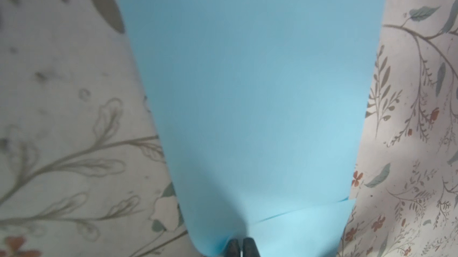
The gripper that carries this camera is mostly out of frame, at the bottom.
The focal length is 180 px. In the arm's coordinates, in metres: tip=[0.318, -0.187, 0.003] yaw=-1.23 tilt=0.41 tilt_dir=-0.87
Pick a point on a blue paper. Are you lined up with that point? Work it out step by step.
Blue paper: at (245, 165)
Where the gripper would land: (238, 243)
Gap right in the picture ~ 0.003 m
Gap up in the picture ~ 0.044 m
Picture right, in the arm's axes = (cos(yaw), sin(yaw)) = (cos(-1.23), sin(-1.23)) = (0.334, -0.942)
Picture up, in the arm's axes = (-sin(yaw), cos(yaw)) = (0.942, 0.334)
Move = gap right * picture right + gap up * picture up = 0.003 * (0.334, -0.942) + 0.044 * (0.942, 0.334) = (0.042, 0.012) m
Target = tip + move = (0.318, -0.187) + (0.042, 0.012) = (0.360, -0.175) m
Length of the move = sqrt(0.042**2 + 0.012**2) = 0.044 m
Lined up (within 0.02 m)? 0.044 >= 0.02, so no
